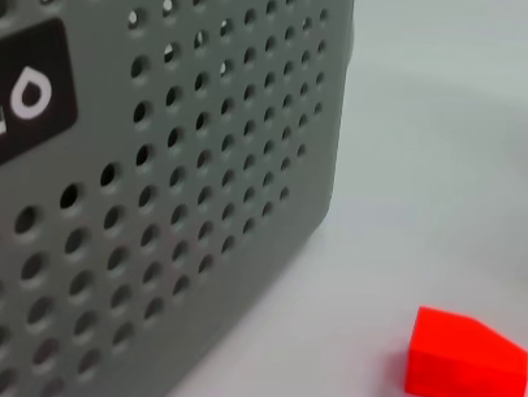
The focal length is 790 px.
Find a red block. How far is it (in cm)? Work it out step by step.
Pixel: (461, 363)
Edges: (408, 348), (527, 377)
Size in the image = √((527 - 408)² + (377 - 348)²) = 122 px
Physical size ≈ 3.2 cm
Depth = focal length × physical size / size in the image = 790 × 3.2 / 122 = 20.7 cm
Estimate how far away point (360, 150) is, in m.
0.353
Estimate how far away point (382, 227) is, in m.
0.298
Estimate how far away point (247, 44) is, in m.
0.198
